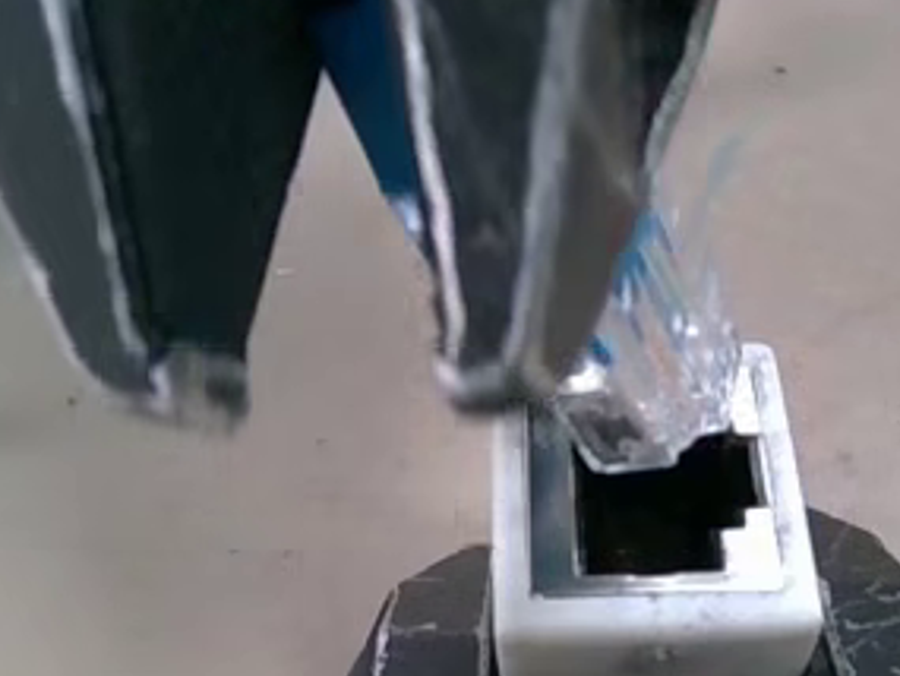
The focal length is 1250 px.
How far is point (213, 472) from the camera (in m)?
0.11
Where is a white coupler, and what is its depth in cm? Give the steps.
Position in the image: (645, 642)
Endpoints: (494, 619), (820, 583)
Size in the image = sqrt((820 - 494)^2 + (619 - 583)^2) = 328 px
Real size ≈ 1.8 cm
Distance from the camera = focal length * real size / size in the image = 1250 * 1.8 / 328 = 6.9 cm
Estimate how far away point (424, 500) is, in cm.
10.9
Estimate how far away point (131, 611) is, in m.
0.11
